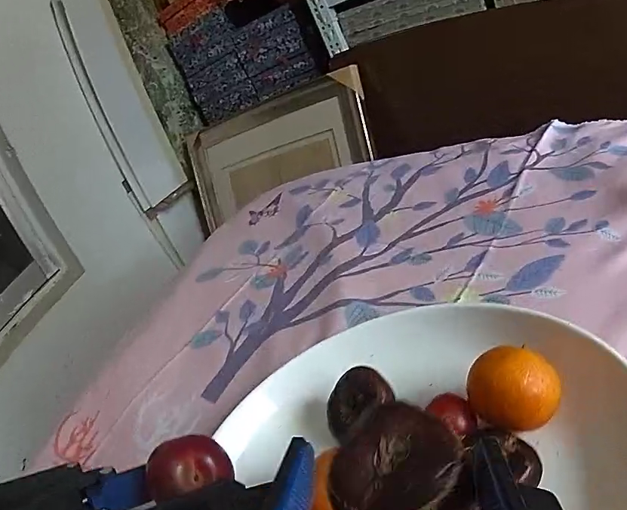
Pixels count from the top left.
In the real scene, the point at column 12, row 470 and the point at column 549, row 333 are separated by 134.9 cm, point to point.
From the point at column 9, row 307 to the point at column 185, row 204 it is 70.9 cm.
In this image, the depth of the point at column 101, row 476 is roughly 18.8 cm.
